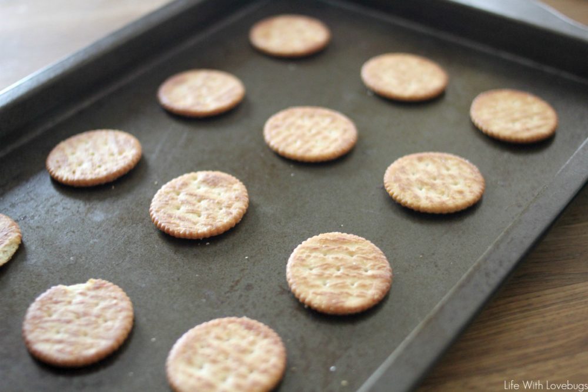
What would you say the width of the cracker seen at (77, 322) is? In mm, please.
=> Close to 47 mm.
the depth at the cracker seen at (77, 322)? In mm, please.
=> I'd say 390 mm.
